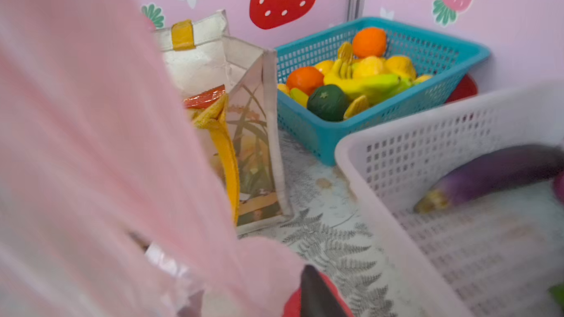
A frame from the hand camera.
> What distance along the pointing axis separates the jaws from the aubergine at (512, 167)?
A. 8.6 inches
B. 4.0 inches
A. 8.6 inches
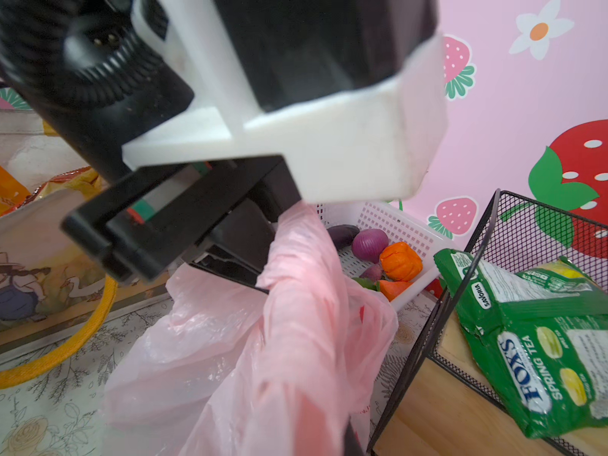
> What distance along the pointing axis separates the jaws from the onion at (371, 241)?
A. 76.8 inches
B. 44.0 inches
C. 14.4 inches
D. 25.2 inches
C. 14.4 inches
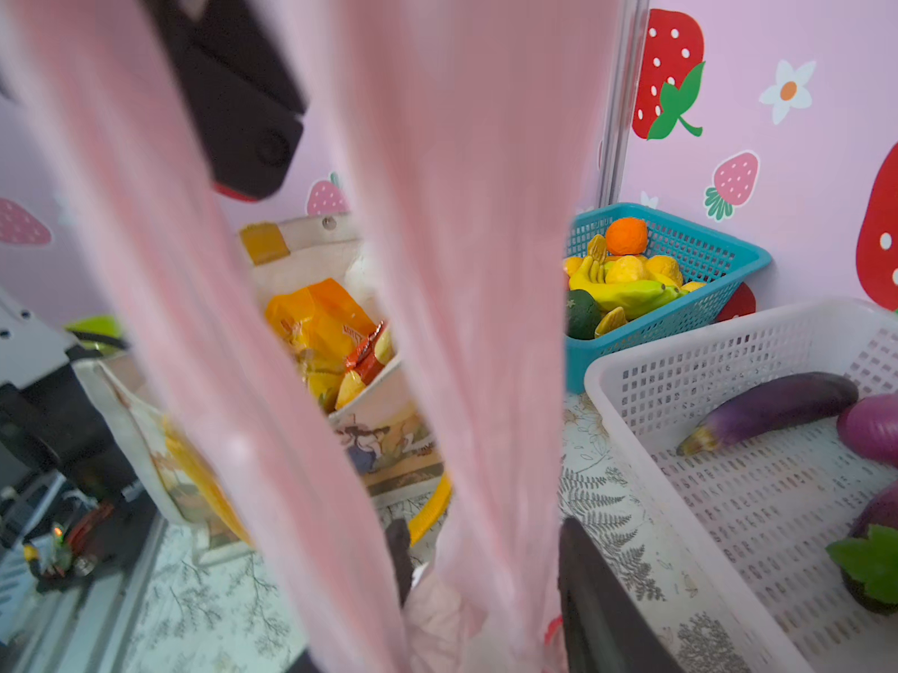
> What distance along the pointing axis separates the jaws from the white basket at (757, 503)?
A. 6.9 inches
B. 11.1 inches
A. 6.9 inches
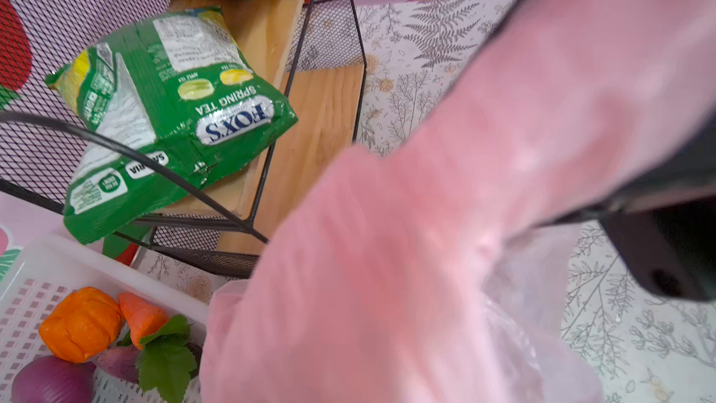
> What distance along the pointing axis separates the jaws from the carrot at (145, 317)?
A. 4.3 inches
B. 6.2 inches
B. 6.2 inches
